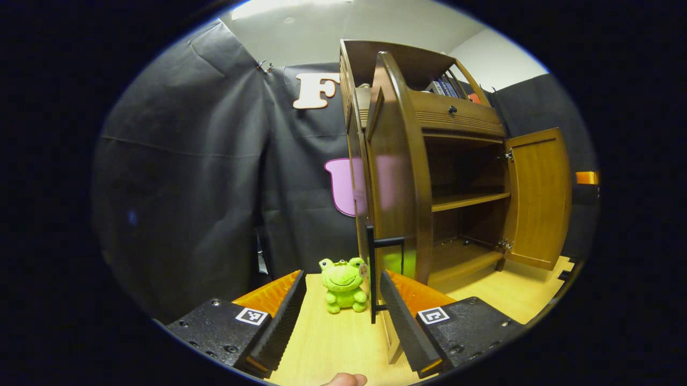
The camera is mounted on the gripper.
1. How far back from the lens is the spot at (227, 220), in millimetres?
Maybe 403 mm.
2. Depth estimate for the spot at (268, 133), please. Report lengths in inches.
Its depth is about 26.2 in.
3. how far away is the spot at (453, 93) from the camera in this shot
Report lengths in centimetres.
Looks like 56.1 cm.
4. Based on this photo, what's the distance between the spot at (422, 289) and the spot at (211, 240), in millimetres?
Best guess: 470 mm.
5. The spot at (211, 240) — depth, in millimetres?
Its depth is about 336 mm.
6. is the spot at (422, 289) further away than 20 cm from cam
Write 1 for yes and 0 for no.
0
